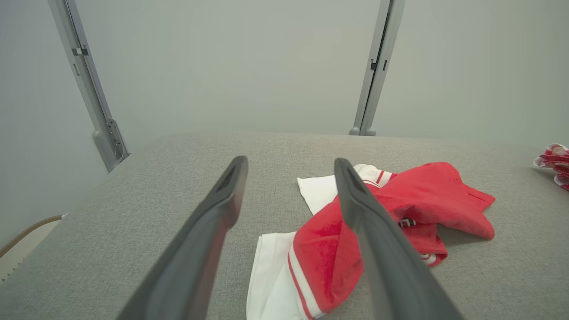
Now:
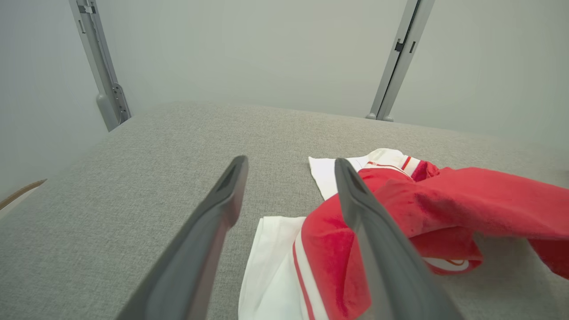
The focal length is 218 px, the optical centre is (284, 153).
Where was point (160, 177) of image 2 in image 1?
[168, 208]
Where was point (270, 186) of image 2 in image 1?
[266, 207]
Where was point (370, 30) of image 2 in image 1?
[345, 54]
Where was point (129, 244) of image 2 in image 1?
[148, 270]
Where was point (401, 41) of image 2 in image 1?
[374, 60]
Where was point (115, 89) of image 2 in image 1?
[109, 123]
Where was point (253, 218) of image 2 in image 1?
[253, 236]
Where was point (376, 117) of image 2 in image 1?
[359, 131]
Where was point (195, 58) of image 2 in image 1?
[186, 90]
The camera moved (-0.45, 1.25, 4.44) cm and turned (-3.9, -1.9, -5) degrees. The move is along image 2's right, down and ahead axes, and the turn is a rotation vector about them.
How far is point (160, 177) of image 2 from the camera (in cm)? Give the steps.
In image 1: (168, 208)
Lens distortion: small
Without the rotation = (168, 208) rotated by (3.9, 1.9, 5) degrees = (175, 182)
Disparity in x = 175 − 160 = 15 px
Pixels from centre = 175 − 284 = -109 px
Depth = (focal length × move right − pixels from centre × move ahead) ÷ disparity = (218 × (-0.45) − (-109) × 4.44) ÷ 15 = (-98.1 − (-483.96)) ÷ 15 = 385.86 ÷ 15 = 25.7 cm
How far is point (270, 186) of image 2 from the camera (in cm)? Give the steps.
In image 1: (266, 207)
Lens distortion: small
Without the rotation = (266, 207) rotated by (3.9, 1.9, 5) degrees = (270, 190)
Disparity in y = 190 − 186 = 4 px, too small to triangulate
Depth by eye ≈ 26.0 cm
